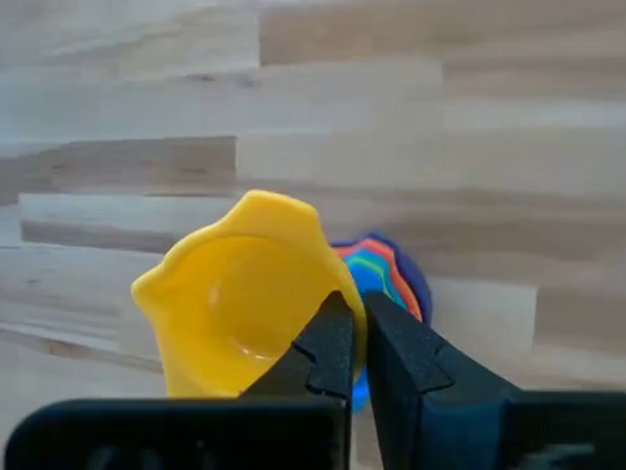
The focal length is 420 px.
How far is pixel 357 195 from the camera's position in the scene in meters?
0.268

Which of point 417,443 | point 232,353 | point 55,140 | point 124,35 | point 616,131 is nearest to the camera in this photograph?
point 417,443

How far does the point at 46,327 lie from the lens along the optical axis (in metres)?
0.392

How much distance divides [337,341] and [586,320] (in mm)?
212

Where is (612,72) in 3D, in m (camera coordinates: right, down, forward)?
(0.153, -0.083, 0.212)

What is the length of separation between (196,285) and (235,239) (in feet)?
0.059

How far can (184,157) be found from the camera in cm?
31.5

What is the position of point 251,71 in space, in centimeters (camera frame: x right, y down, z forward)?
(-4.2, -11.2, 28.8)

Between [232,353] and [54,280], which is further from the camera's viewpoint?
[54,280]

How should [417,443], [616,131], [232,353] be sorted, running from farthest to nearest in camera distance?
[616,131] > [232,353] > [417,443]

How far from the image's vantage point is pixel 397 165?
257mm

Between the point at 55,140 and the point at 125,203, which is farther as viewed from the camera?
the point at 55,140

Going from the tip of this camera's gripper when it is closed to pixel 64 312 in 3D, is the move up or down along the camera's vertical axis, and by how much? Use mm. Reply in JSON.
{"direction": "down", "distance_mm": 51}

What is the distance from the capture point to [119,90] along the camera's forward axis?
1.090 feet

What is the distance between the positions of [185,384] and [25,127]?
368mm

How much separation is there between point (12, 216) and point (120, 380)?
0.187m

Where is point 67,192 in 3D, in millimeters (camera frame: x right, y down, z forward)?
(-213, -37, 365)

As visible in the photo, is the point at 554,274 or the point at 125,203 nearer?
the point at 554,274

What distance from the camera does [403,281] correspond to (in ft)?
0.727

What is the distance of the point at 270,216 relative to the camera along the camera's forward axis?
103 millimetres

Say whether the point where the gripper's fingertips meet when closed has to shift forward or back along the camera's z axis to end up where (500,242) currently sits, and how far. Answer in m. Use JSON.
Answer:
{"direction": "forward", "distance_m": 0.131}

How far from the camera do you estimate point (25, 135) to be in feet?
1.237

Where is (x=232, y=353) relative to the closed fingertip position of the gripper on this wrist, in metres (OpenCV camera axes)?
(-0.035, 0.016, 0.015)

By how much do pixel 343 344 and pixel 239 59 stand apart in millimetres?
263

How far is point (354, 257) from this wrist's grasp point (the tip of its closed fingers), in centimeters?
9.5

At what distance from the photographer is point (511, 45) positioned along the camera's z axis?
228mm

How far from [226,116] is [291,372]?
263mm
